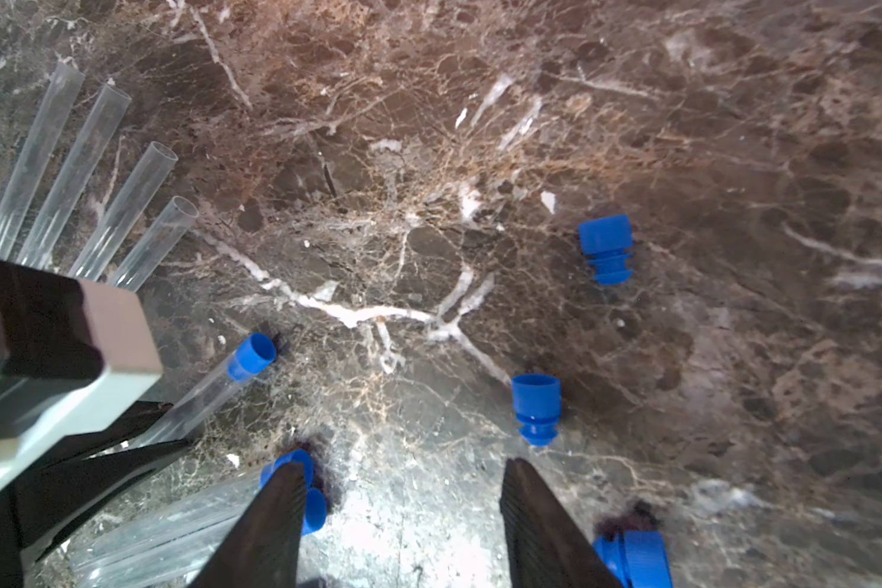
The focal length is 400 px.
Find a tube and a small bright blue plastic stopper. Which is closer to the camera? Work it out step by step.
Tube: at (113, 102), depth ≈ 26.0 cm
Small bright blue plastic stopper: at (255, 353), depth ≈ 18.2 cm
Depths: 18.2 < 26.0
Closer to the camera: small bright blue plastic stopper
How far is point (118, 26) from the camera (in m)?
0.270
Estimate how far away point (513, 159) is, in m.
0.159
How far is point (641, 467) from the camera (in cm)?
13.2
